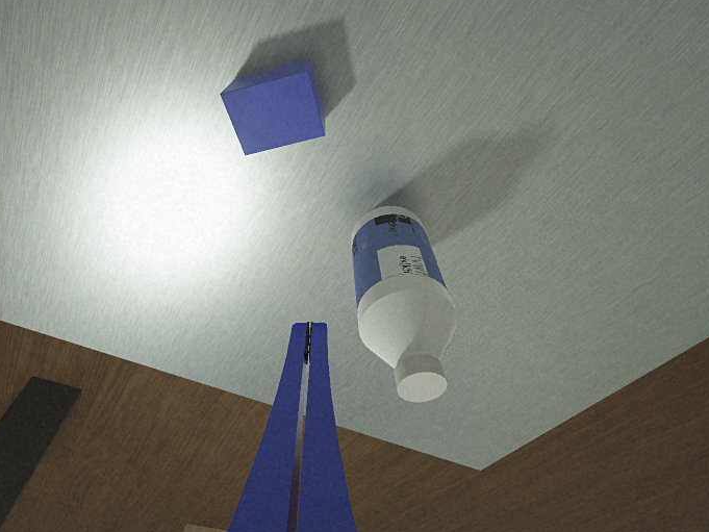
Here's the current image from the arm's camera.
The photo places the bottle at pixel [402, 300] at a depth of 24 centimetres.
In this image, the depth of the point at [330, 335] is roughly 43 centimetres.
Of the point at [426, 490] and the point at [161, 233], the camera is closer to the point at [161, 233].
From the bottle at pixel [402, 300] to the block at pixel [275, 107] it is 15 centimetres.
